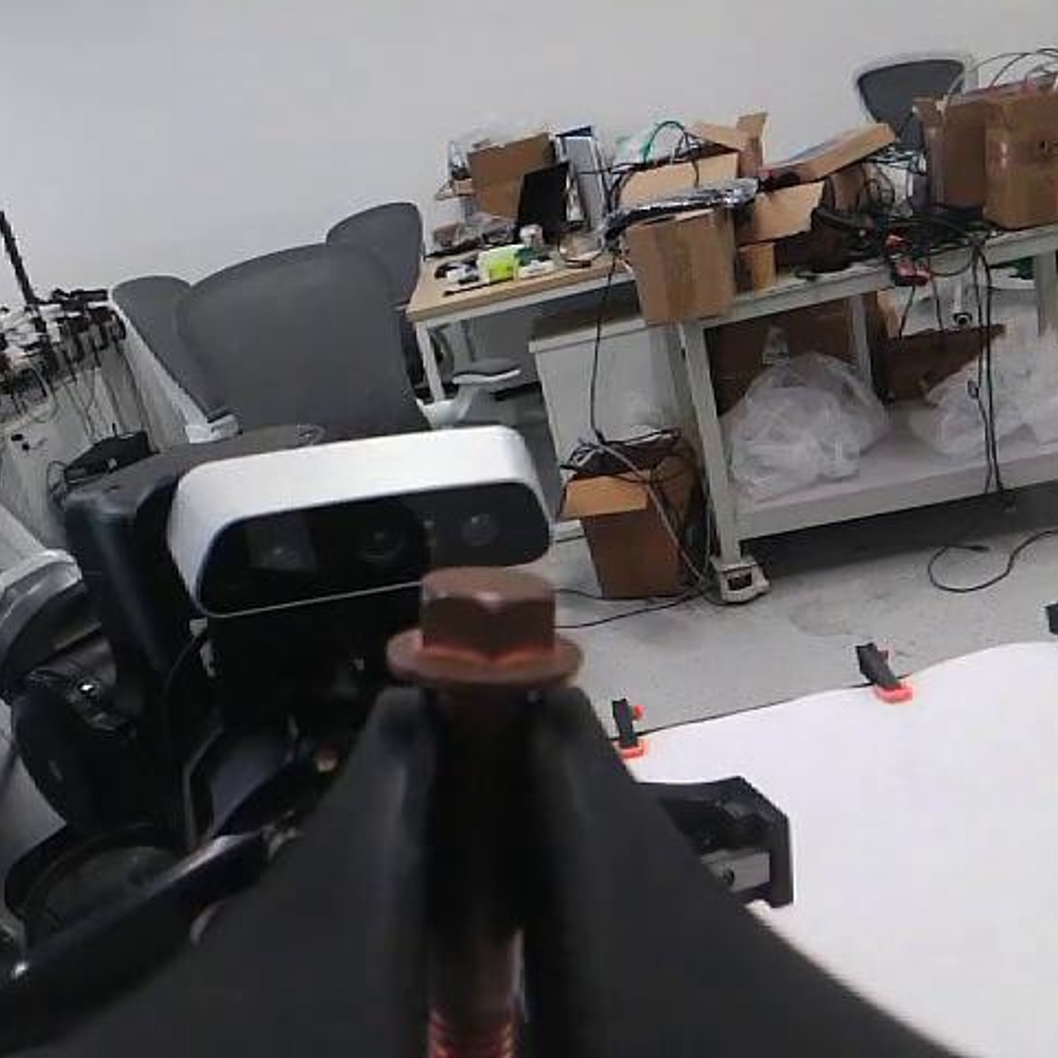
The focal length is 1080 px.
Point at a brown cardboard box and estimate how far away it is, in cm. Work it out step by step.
Position in the image: (1032, 159)
Endpoints: (1029, 226), (1032, 94)
Size in pixels = sqrt((1032 - 1029)^2 + (226 - 94)^2) = 132 px
True size: about 25.3 cm
Depth = focal length * true size / size in pixels = 1080 * 25.3 / 132 = 207.0 cm
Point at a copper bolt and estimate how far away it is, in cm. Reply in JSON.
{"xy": [483, 651], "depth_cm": 10.7}
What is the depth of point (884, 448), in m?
2.503
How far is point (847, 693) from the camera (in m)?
0.667
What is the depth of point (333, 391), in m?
2.327
